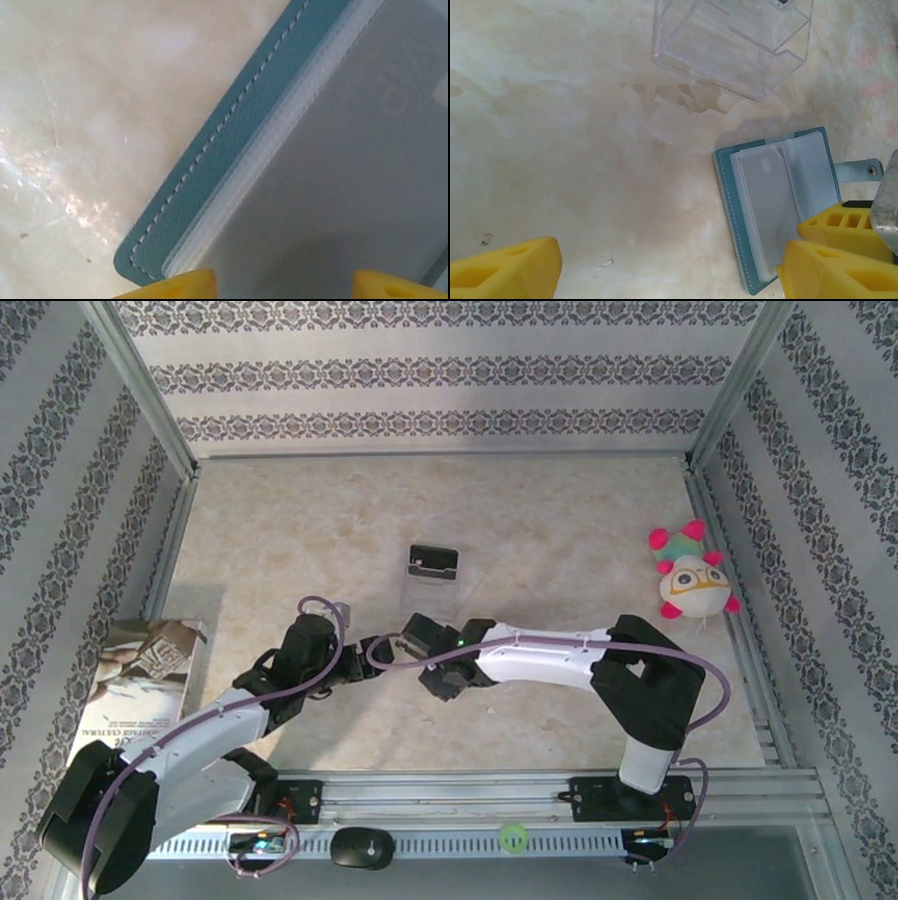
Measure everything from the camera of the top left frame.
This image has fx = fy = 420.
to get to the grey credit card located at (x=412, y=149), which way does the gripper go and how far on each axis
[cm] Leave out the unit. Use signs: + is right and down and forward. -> [3.0, -2.5, 2.0]
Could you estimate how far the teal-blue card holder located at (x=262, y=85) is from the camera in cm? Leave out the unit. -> 10.1
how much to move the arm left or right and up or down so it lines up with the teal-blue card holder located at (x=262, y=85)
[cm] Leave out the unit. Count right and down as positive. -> [-0.6, -3.9]
